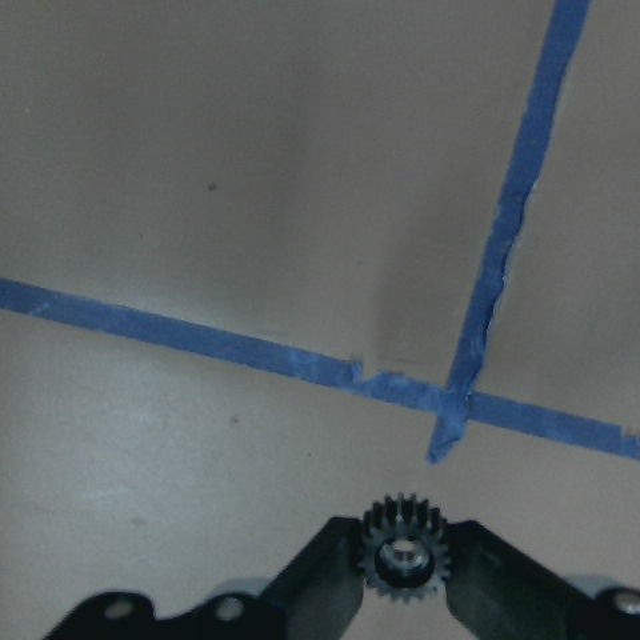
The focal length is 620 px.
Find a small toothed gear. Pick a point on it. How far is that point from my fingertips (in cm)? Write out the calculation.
Where the fingertips would meet: at (400, 543), depth ≈ 16.0 cm
Small toothed gear: at (403, 563), depth ≈ 14.4 cm
Forward = object depth − fingertip depth = 14.4 − 16.0 = -1.6 cm
Right of the fingertips ≈ 0.0 cm
Down from the fingertips ≈ -0.1 cm
Total distance = √(forward² + right² + down²) = √((-1.6)² + 0.0² + (-0.1)²) = 1.6 cm
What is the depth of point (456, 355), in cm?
20.2
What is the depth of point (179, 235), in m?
0.199
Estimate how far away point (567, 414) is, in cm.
20.4
